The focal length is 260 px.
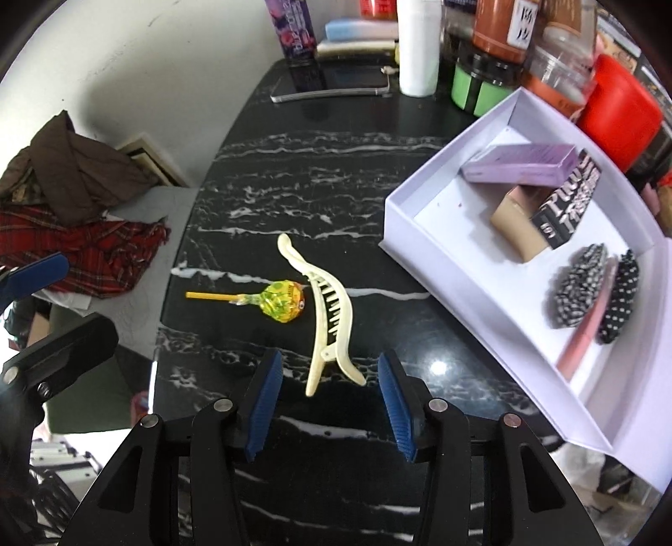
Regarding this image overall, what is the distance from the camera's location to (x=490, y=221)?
0.166 m

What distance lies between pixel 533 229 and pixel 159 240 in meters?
0.746

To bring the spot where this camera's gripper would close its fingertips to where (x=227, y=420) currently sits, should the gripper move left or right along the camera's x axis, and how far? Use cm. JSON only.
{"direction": "left", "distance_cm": 3.4}

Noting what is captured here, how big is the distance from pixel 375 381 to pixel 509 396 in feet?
0.322

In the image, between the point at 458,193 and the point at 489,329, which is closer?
the point at 489,329

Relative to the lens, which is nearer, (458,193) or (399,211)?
(399,211)

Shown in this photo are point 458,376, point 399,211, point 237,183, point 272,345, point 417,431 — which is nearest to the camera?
point 417,431

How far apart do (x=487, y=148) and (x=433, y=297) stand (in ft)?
0.488

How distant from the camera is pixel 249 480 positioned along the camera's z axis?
0.478ft

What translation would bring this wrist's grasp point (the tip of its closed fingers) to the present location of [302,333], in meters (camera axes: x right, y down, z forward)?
(-0.020, -0.005, 0.043)

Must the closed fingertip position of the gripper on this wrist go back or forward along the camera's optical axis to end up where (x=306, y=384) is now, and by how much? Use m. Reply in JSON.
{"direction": "forward", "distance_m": 0.032}

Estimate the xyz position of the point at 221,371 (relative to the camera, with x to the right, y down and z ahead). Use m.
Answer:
(-0.082, 0.063, 0.173)

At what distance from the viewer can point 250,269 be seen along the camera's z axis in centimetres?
19.2

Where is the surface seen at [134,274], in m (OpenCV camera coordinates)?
(-0.530, -0.033, 0.552)

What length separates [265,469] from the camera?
0.483 feet

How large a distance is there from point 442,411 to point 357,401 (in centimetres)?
9.1

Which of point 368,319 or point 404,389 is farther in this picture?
point 368,319

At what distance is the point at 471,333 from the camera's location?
153 mm

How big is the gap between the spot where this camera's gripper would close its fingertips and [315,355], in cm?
2.5

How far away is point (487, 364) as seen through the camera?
14.5cm

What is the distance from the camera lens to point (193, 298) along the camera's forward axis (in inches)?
7.65

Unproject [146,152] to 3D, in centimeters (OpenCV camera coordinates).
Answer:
(-53.9, -39.2, 53.9)

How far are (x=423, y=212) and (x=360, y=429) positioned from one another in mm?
157

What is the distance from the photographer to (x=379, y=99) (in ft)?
0.753

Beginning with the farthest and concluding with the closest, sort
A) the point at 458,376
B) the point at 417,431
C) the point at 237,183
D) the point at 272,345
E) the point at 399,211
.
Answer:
the point at 237,183 > the point at 272,345 > the point at 458,376 > the point at 399,211 > the point at 417,431

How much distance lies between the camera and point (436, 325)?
15.9 centimetres

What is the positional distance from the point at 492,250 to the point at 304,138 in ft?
0.647
